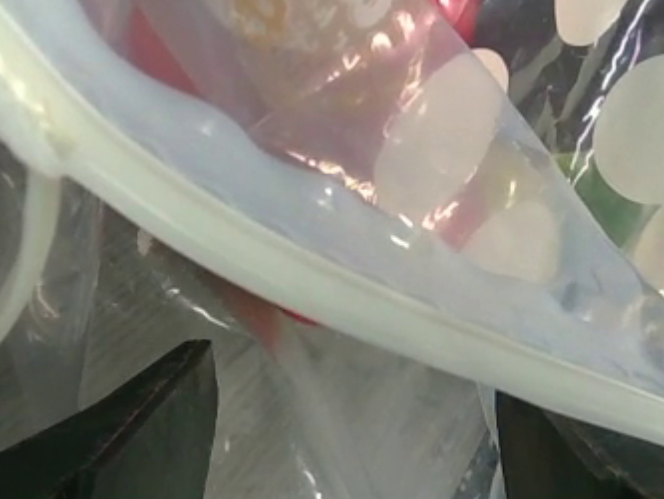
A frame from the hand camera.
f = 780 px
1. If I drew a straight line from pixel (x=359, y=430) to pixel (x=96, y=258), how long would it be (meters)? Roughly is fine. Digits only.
0.13
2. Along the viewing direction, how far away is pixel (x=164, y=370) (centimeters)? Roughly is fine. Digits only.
13
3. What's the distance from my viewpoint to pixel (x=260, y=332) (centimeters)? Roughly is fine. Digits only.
21
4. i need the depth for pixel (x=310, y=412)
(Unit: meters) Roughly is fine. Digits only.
0.24
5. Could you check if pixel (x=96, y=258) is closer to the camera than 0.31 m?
yes
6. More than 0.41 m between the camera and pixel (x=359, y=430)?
no
